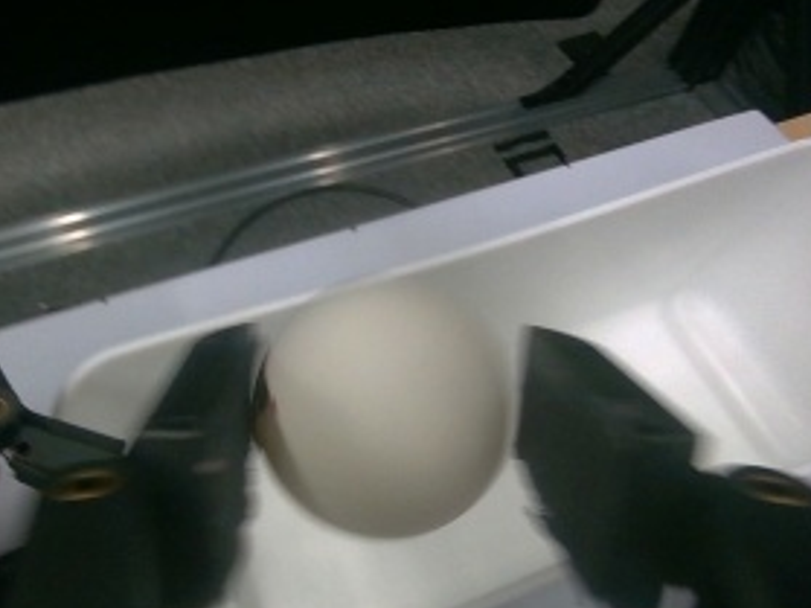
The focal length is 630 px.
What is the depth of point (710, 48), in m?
1.204
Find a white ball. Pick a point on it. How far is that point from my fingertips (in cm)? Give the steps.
Where the fingertips would meet: at (374, 379), depth ≈ 11.2 cm
White ball: at (382, 417), depth ≈ 8.5 cm
Ahead = object depth - fingertip depth = 8.5 - 11.2 = -2.7 cm
Right of the fingertips ≈ -0.1 cm
Down from the fingertips ≈ 0.4 cm
Straight-line distance = √(ahead² + right² + down²) = √((-2.7)² + (-0.1)² + 0.4²) = 2.7 cm
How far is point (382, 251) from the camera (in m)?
0.310
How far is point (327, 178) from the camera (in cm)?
126.7
